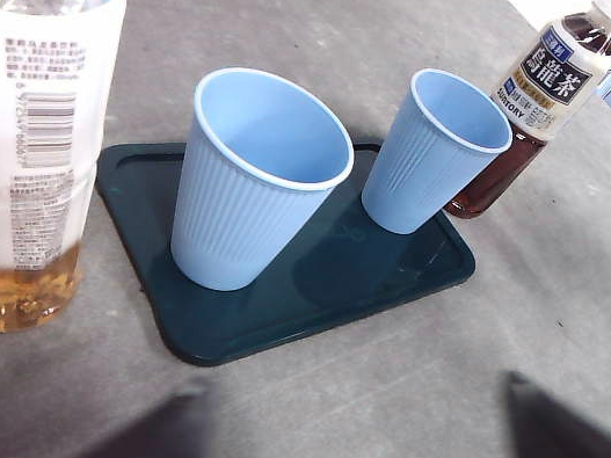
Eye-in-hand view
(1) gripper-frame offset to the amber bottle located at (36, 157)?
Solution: Left 0.116 meters, then up 0.040 meters, then forward 0.085 meters.
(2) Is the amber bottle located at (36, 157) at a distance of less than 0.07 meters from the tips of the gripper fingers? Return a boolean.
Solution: False
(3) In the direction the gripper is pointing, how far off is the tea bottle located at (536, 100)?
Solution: 0.332 meters.
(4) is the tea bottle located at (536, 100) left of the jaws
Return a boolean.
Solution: False
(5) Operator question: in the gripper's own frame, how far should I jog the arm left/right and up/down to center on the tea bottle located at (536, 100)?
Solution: Right 0.139 meters, then up 0.045 meters.
